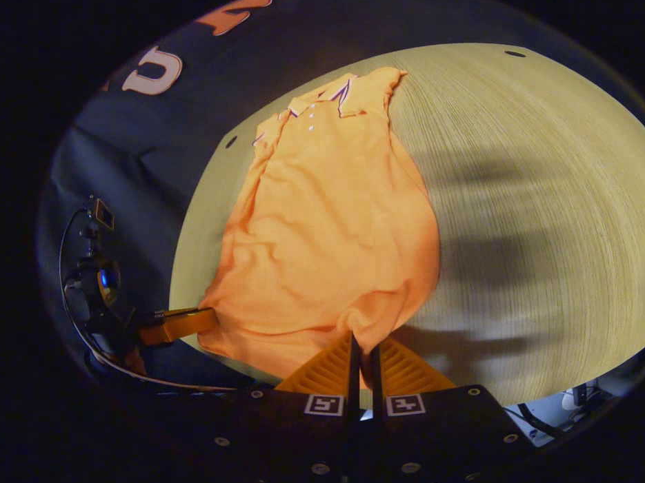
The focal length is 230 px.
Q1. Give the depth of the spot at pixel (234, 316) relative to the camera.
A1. 23.4 centimeters

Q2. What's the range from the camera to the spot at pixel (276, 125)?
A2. 39.6 centimeters

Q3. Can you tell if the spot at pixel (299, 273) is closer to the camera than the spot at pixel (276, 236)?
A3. Yes

